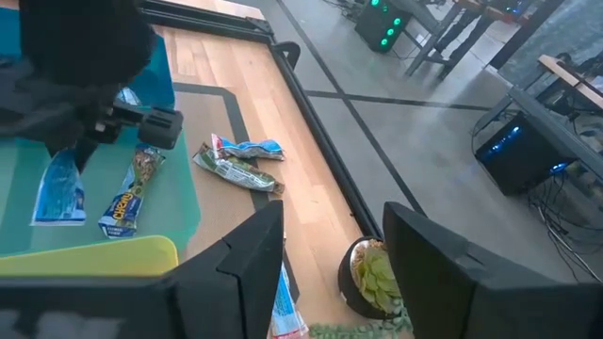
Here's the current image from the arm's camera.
Operator: Which way is the succulent at pixel x=371, y=268, left or right of the gripper jaws? Answer in a sentence.
Robot: Relative to my fingers, the succulent at pixel x=371, y=268 is on my right.
Operator: Determine how far the end effector tips are from the teal tray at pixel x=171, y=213. I need it in metres. Answer in a sentence.
Robot: The distance separating the teal tray from the fingertips is 0.324 metres.
Operator: how far do I still have to push forward to be even with the succulent at pixel x=371, y=268
I need it in metres. Answer in a sentence.
Robot: The fingertips would draw even with the succulent at pixel x=371, y=268 after a forward move of 0.191 metres.
